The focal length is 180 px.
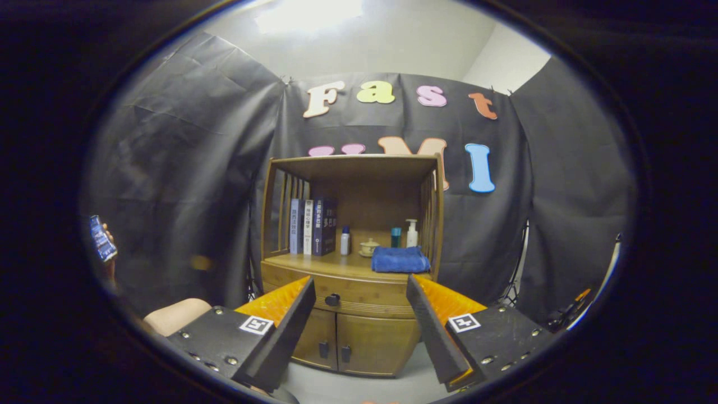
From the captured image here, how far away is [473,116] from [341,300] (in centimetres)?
135.8

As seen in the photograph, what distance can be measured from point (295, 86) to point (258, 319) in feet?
5.369

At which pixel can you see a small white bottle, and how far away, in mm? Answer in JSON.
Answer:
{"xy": [345, 241], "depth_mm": 796}

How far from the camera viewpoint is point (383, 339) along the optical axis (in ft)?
1.524

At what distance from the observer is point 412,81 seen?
965 mm

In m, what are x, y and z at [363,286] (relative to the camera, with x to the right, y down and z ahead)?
(-0.001, 0.255, 0.489)

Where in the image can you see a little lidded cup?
[369,247]

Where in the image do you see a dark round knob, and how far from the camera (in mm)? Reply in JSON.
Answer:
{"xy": [332, 299], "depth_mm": 471}

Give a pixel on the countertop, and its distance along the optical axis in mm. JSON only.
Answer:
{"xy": [314, 263], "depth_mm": 613}

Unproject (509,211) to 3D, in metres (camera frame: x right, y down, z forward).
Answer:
(0.861, 0.011, 0.834)

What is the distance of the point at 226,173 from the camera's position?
2.346 feet

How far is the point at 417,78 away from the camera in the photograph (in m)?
0.965

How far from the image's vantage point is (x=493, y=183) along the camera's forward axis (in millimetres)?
859

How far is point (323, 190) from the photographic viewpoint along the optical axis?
0.946 metres

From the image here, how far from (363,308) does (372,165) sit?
0.544 m

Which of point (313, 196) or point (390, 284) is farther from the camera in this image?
point (313, 196)

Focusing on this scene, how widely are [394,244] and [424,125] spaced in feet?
2.582

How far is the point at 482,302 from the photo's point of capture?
2.759 feet

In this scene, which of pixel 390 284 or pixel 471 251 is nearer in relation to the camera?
pixel 390 284

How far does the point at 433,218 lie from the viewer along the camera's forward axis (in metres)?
0.575

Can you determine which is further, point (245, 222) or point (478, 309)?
point (245, 222)

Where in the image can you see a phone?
(101, 238)

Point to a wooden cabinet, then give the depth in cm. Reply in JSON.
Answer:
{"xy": [359, 337], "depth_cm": 47.7}
